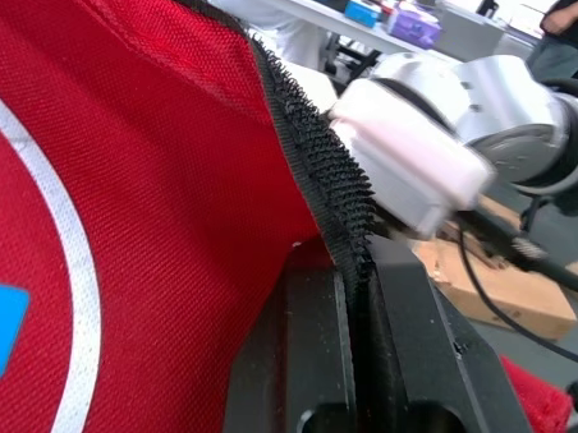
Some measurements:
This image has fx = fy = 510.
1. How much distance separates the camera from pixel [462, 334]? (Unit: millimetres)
68
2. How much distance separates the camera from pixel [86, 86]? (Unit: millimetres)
100
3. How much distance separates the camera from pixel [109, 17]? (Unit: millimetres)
94
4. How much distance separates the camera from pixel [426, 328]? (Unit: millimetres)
67
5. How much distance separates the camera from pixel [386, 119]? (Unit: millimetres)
123
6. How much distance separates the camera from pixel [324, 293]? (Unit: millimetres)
73
